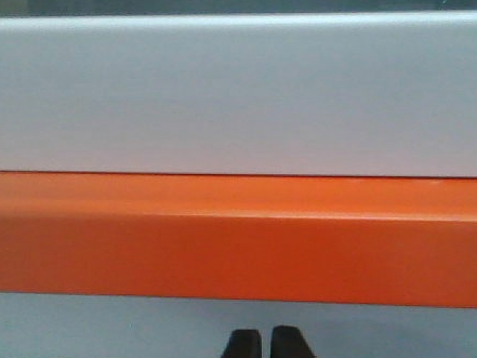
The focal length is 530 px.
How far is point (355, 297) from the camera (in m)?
0.126
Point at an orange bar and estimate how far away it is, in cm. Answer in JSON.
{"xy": [461, 243], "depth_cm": 12.1}
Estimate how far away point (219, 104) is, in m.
0.134
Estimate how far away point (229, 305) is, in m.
0.171
